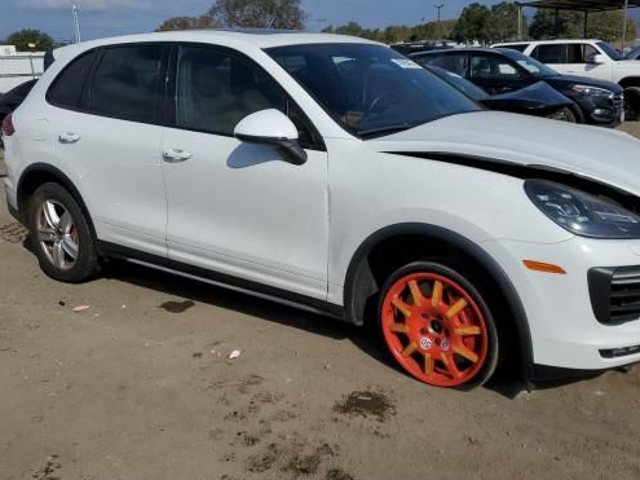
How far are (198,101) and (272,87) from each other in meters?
0.58

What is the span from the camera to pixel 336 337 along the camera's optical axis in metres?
4.24

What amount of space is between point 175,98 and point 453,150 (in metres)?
1.86

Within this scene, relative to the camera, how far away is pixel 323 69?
396 cm

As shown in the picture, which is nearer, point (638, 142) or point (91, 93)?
point (638, 142)

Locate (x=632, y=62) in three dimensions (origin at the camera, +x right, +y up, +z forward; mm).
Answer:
(7160, 4053, 15479)

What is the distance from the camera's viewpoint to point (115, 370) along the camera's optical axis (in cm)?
394

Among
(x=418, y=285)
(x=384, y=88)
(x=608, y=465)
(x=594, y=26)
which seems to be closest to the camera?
(x=608, y=465)

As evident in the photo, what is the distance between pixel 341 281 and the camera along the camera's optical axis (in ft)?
11.9

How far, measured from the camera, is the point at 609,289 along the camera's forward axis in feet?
9.48

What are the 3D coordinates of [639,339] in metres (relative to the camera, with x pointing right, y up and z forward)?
(1.40, -0.44, 2.99)

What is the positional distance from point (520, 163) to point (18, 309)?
3606 millimetres

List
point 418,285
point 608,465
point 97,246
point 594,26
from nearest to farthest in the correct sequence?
point 608,465
point 418,285
point 97,246
point 594,26

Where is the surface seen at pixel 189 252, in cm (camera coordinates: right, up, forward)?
(-80, -8, 428)

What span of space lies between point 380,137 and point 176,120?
1.37 meters

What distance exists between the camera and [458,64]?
12028mm

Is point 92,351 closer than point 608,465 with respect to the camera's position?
No

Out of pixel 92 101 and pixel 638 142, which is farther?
pixel 92 101

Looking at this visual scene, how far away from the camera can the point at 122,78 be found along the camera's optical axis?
4.63 m

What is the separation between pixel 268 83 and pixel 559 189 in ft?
5.55

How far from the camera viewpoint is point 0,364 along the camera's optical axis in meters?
4.09

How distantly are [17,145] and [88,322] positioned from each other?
1562 mm

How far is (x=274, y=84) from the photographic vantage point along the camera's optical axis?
12.4ft
